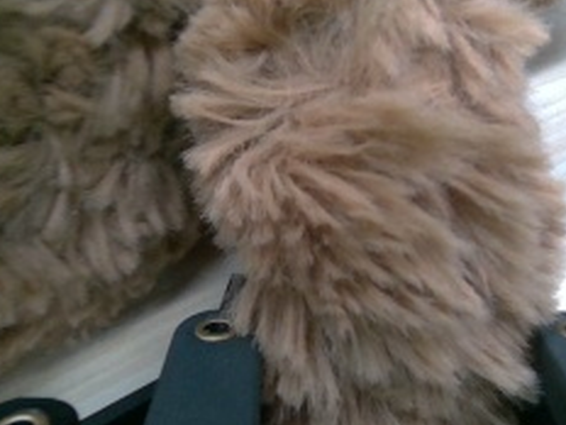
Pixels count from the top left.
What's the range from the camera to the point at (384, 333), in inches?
Roughly 2.8in.

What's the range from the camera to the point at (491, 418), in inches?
Roughly 2.8in.

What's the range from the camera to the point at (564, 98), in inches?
Roughly 5.8in.

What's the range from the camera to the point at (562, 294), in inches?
Roughly 4.6in.

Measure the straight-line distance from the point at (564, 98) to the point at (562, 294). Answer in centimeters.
Roughly 6.2cm.

